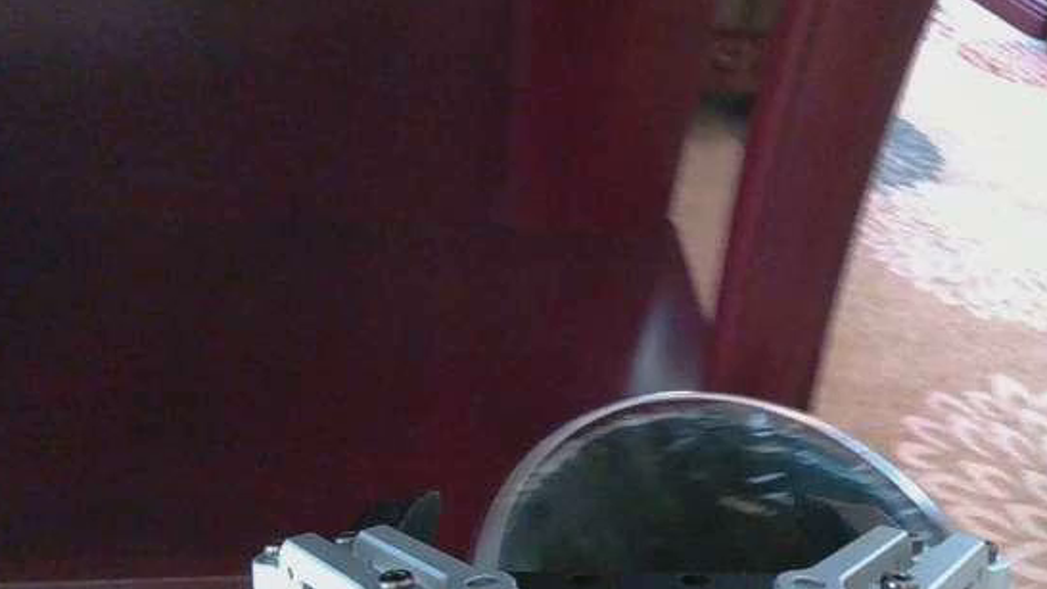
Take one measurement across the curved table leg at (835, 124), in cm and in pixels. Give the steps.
True span: about 6.8 cm
Edges: (758, 99), (880, 140)
Span in pixels = sqrt((880 - 758)^2 + (140 - 99)^2) = 129 px
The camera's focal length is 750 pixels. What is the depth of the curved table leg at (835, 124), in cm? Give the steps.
Depth = focal length * true span / span in pixels = 750 * 6.8 / 129 = 39.5 cm
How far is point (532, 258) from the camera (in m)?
0.789
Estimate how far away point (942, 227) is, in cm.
106.7
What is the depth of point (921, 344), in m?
0.860
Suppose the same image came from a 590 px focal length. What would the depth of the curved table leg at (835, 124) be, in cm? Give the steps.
Depth = focal length * true span / span in pixels = 590 * 6.8 / 129 = 31.1 cm
